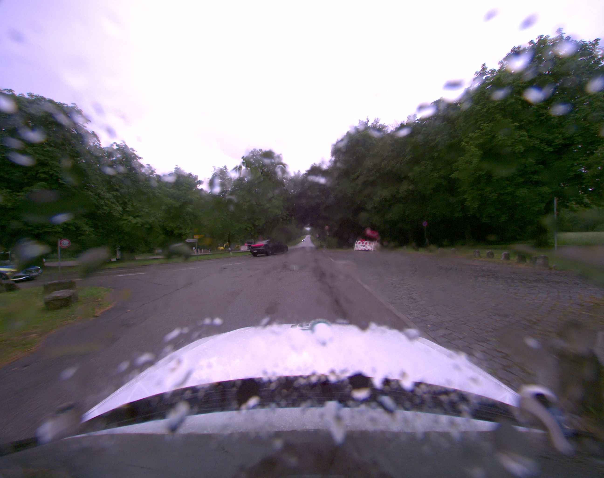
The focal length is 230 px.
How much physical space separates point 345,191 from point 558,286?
28.8m

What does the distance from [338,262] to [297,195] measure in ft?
74.3

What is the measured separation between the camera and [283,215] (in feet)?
119

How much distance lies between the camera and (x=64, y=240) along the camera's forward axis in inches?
745

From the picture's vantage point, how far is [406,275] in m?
8.35

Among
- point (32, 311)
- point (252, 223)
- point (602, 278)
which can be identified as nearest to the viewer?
point (32, 311)

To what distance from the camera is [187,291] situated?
765 centimetres

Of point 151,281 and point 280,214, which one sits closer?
point 151,281

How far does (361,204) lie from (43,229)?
33.4m

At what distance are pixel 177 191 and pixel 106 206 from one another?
7956mm

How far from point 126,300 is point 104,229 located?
100ft

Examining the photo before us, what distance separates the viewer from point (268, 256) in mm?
21599

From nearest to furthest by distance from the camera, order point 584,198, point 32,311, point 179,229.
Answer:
point 32,311, point 584,198, point 179,229

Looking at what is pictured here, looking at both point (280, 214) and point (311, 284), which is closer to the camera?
point (311, 284)

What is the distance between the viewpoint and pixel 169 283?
31.9 feet

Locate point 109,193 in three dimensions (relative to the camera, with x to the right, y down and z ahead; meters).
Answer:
(-21.78, -4.87, 25.08)

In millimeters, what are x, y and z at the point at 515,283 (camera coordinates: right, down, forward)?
(6236, 1361, 6737)

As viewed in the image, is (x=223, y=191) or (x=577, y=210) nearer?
(x=577, y=210)

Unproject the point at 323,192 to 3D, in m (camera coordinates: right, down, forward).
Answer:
(2.63, -6.71, 34.35)

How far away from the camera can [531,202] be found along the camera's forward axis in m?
18.1

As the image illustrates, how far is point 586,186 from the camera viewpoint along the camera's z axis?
56.6ft

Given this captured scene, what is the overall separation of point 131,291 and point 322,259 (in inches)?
414

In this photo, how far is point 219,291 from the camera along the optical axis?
7062 millimetres
